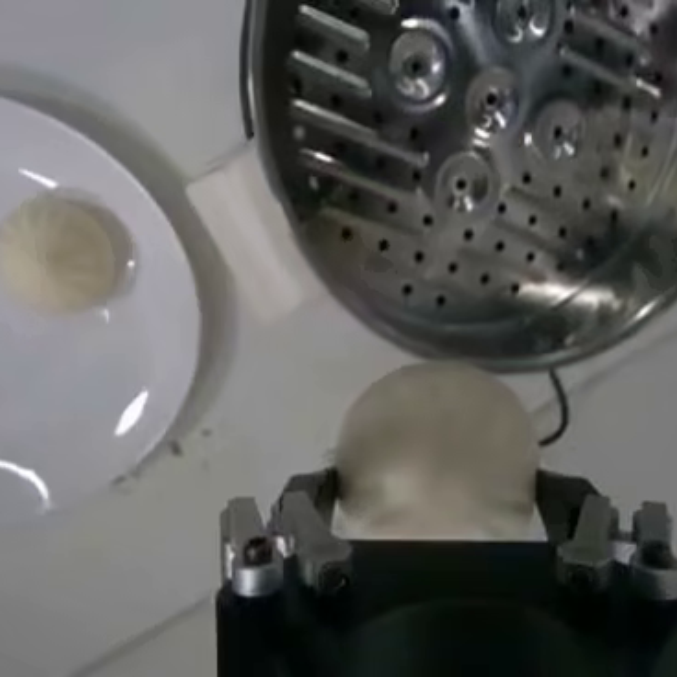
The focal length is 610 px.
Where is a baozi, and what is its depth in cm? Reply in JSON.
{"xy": [435, 451], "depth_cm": 22.7}
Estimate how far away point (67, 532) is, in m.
0.517
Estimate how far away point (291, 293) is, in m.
0.324
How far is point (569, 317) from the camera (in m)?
0.379
